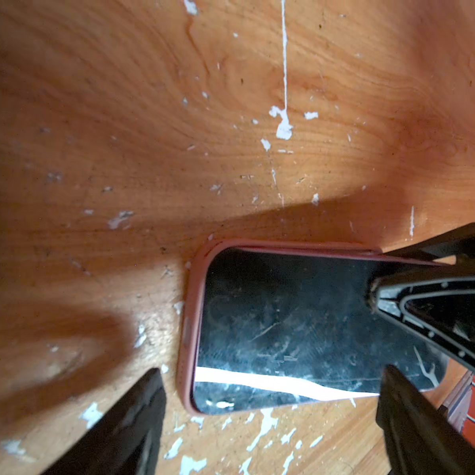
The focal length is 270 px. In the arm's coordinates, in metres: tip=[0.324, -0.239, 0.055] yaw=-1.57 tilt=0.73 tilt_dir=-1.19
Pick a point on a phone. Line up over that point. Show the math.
Phone: pixel (286, 339)
Going straight down, the gripper lands at: (224, 344)
Offset right in the image: about 0.028 m
Offset up in the image: about -0.005 m
Image right, in the arm's axes = (cos(yaw), sin(yaw)) = (cos(-1.57), sin(-1.57)) = (0.001, -1.000)
Image up, in the arm's axes = (-sin(yaw), cos(yaw)) = (1.000, 0.001)
Move = offset right * image right + offset up * image up = 0.028 * (0.001, -1.000) + (-0.005) * (1.000, 0.001) = (-0.005, -0.028) m
New position = tip + move = (0.324, -0.239) + (-0.005, -0.028) = (0.319, -0.267) m
Length of the move = sqrt((-0.005)^2 + (-0.028)^2) = 0.028 m
Already lined up (within 0.02 m)? 0.028 >= 0.02, so no
